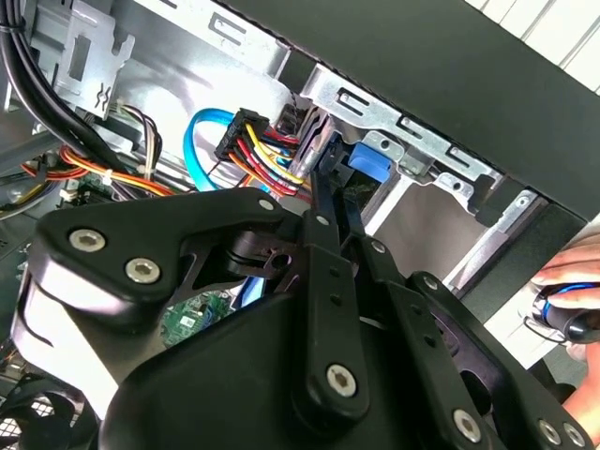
Taking depth into account, the spot at (333,374) and the spot at (306,109) are 228 mm apart.
The distance from the camera to the spot at (471,300) is 160 mm.
Seen from the camera, the spot at (306,109) lies at a depth of 265 mm.
The spot at (393,188) appears at a camera distance of 159 mm.
The segment joining the spot at (501,17) and the spot at (201,349) has a length of 311 mm.
From the viewpoint, the spot at (501,17) is farther than the spot at (333,374) by approximately 202 mm.
By my estimate, the spot at (201,349) is 65 mm from the camera.
